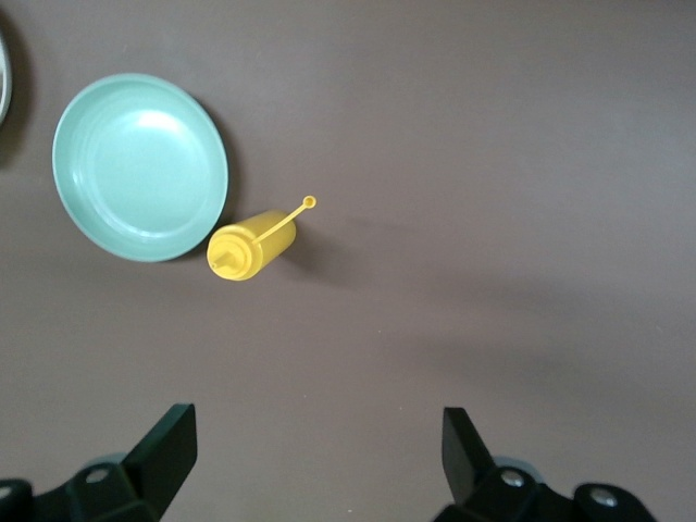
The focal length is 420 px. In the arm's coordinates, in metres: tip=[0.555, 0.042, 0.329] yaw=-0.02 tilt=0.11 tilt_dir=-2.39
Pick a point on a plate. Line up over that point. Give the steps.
Plate: at (141, 160)
Spot straight below the gripper: (361, 259)
Offset right in the image ≈ -0.246 m
Offset up in the image ≈ 0.115 m
Image right, in the arm's axes = (cos(yaw), sin(yaw)) = (cos(-0.02), sin(-0.02)) = (1.000, -0.020)
Image up, in the arm's axes = (-sin(yaw), cos(yaw)) = (0.020, 1.000)
Move = offset right × image right + offset up × image up = -0.246 × (1.000, -0.020) + 0.115 × (0.020, 1.000) = (-0.244, 0.120) m
New position = tip + move = (0.555, 0.042) + (-0.244, 0.120) = (0.311, 0.162) m
Length of the move = √((-0.244)² + 0.120²) = 0.272 m
Lined up before the move (within 0.02 m)? 0.272 ≥ 0.02, so no
